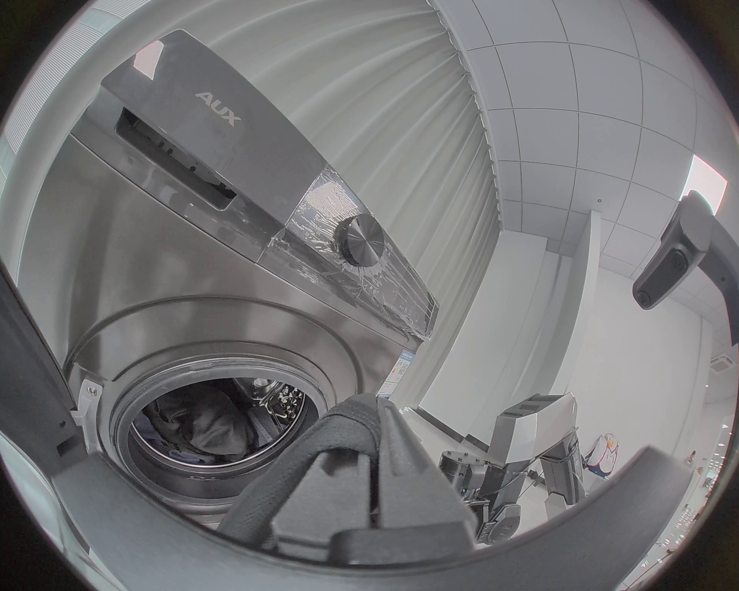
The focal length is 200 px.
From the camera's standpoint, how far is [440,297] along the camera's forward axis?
173.3 centimetres

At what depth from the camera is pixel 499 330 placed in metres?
2.185

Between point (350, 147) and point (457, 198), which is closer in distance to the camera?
point (350, 147)

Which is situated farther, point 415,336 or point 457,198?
point 457,198

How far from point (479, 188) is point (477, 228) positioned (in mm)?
419

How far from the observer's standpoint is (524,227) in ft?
7.391

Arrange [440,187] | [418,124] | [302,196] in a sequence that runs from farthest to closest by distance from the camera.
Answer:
[440,187], [418,124], [302,196]

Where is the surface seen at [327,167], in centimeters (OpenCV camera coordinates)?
(-4.1, -12.7, 17.6)

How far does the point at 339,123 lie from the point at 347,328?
34.21 inches

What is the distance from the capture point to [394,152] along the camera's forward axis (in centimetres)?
90.3

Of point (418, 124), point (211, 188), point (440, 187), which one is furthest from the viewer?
point (440, 187)

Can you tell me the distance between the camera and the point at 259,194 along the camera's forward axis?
0.442 feet

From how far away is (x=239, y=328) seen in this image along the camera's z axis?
172 millimetres

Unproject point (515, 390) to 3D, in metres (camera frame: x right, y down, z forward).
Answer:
(1.701, 1.112, 1.852)

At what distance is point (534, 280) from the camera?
6.999 ft

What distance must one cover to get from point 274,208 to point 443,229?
1486 mm

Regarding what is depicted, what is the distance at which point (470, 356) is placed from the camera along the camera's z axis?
2252 mm

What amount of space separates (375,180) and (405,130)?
1.269 ft

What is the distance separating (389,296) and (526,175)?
2458mm

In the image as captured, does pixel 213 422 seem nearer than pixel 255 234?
No

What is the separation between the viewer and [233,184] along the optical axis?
0.385 feet

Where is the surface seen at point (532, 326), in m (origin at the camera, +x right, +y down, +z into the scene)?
(2.009, 0.388, 1.996)

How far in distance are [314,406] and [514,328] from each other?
2.613 metres
